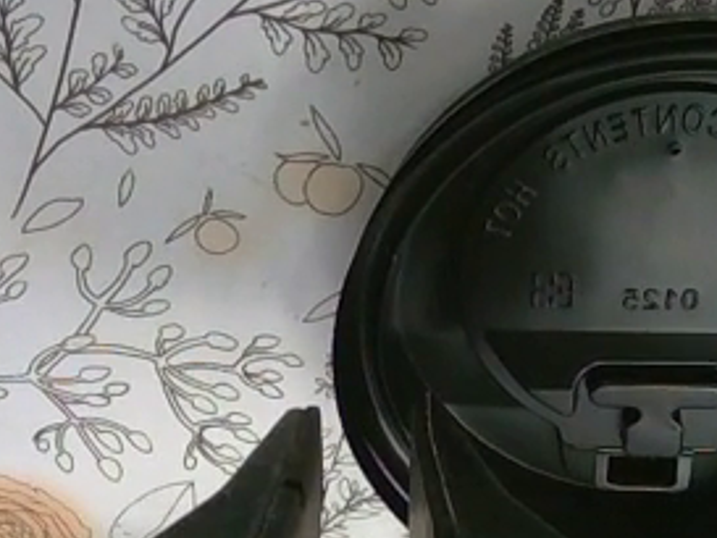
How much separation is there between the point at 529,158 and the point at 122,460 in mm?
100

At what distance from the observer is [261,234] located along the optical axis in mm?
164

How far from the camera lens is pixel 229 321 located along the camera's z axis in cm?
17.4

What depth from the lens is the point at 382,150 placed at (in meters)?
0.155

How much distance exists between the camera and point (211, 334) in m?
0.175

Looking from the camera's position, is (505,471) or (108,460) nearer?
(505,471)

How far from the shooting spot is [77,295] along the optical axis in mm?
171

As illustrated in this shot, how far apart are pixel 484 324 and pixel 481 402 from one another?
1.5 centimetres

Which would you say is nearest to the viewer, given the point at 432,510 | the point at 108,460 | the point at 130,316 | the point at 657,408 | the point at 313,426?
the point at 432,510

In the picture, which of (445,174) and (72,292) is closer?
(445,174)

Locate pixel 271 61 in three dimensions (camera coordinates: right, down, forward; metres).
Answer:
(-0.012, -0.029, 0.147)

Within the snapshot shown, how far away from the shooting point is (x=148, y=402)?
185 millimetres

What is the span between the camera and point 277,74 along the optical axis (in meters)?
0.148

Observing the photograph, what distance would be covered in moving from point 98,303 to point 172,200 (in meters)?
0.025

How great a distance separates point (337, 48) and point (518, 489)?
0.076 m

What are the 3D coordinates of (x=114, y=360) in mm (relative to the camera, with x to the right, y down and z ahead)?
(-42, 16, 179)

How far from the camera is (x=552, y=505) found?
16.6cm

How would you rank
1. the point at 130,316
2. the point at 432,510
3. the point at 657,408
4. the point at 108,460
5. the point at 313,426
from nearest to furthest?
the point at 432,510 → the point at 313,426 → the point at 657,408 → the point at 130,316 → the point at 108,460

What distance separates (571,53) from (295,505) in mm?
66

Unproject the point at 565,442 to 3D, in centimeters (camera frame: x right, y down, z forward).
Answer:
(3.2, 2.7, 16.0)

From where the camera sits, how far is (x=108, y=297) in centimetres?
17.1

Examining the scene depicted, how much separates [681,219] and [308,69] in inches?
2.20

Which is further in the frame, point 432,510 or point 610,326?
point 610,326
